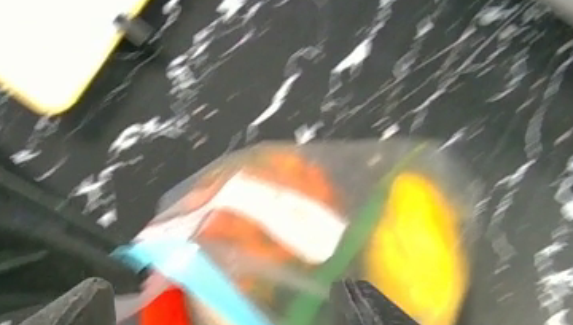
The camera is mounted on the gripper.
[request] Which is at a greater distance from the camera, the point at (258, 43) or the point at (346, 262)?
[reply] The point at (258, 43).
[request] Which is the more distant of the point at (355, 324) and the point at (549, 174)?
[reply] The point at (549, 174).
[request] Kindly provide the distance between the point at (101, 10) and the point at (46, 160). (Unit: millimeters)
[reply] 134 mm.
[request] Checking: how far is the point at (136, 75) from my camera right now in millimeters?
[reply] 584 mm.
